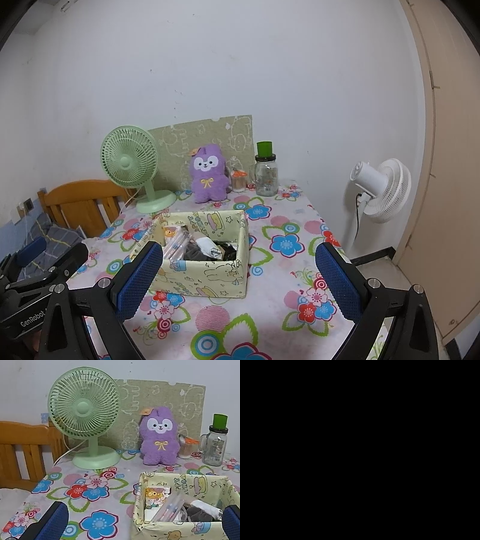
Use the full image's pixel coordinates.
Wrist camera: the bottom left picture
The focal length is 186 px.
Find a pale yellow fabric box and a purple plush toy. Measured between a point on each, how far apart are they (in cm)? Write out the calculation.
Pale yellow fabric box: pixel (182, 516), depth ≈ 30.6 cm
Purple plush toy: pixel (160, 440), depth ≈ 63.3 cm
Offset in the image plane ≈ 15.2 cm
Depth offset = 63.3 − 30.6 = 32.7 cm
Total distance = √(offset in the image plane² + depth offset²) = √(15.2² + 32.7²) = 36.1 cm
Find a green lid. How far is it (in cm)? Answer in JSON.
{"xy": [220, 421], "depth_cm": 60.5}
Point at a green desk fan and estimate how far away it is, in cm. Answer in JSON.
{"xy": [85, 420], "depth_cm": 49.6}
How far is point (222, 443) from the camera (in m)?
0.626
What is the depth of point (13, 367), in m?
0.610
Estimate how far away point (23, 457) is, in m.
0.755
